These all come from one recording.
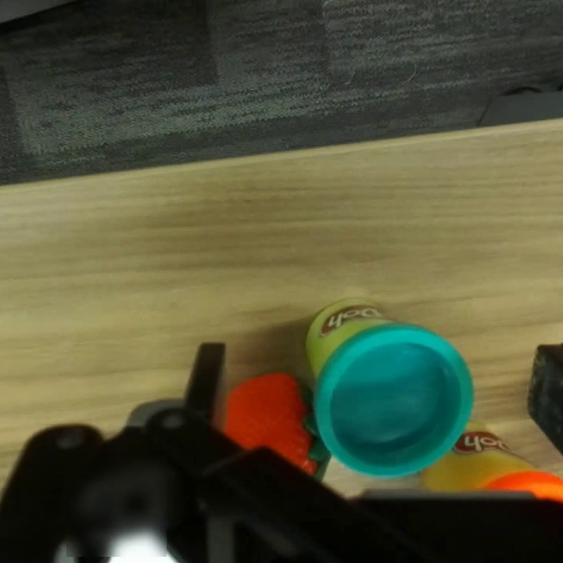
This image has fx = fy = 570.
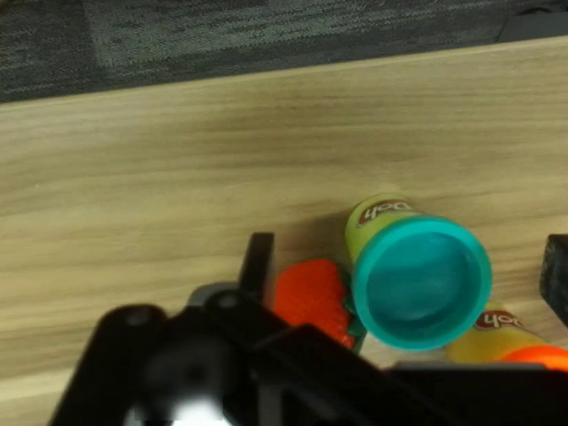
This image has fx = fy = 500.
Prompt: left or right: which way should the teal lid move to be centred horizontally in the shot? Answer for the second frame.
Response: left

